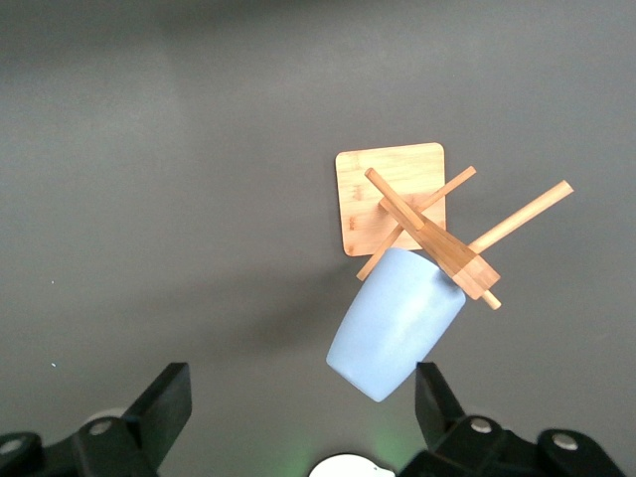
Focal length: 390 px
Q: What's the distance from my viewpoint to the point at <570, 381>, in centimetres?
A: 67.8 centimetres
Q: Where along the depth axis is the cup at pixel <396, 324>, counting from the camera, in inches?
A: 11.2 inches
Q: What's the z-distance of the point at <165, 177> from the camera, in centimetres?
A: 57.8 centimetres
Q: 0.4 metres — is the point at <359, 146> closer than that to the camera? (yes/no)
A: no
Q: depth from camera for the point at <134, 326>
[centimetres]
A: 63.8 centimetres
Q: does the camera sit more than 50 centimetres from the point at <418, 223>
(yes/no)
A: no
